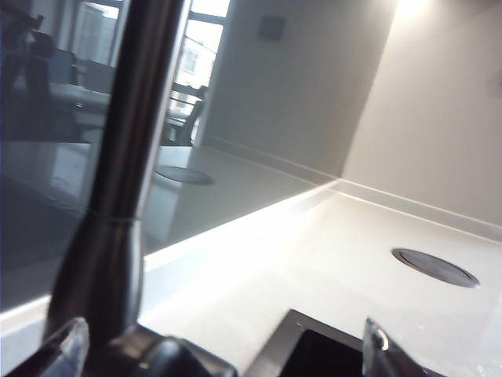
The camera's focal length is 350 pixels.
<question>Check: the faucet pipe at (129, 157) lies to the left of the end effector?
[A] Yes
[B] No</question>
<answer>A</answer>
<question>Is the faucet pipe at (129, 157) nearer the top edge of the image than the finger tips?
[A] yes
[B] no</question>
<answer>A</answer>
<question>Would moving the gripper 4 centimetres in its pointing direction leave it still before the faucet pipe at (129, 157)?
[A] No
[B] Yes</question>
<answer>B</answer>
